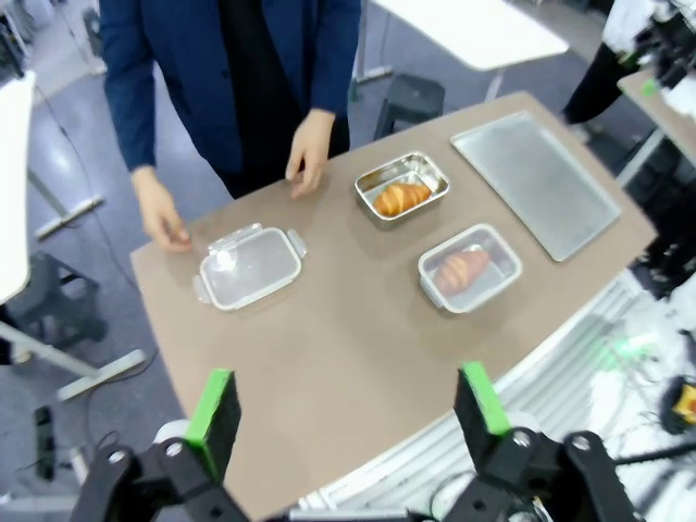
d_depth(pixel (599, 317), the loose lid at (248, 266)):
12.5 cm
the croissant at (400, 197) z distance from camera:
79.9 cm
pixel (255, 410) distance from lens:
64.3 cm
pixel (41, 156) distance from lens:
205.7 cm
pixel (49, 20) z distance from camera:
299.2 cm
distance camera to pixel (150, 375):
152.2 cm
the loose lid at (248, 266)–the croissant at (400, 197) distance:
33.8 cm
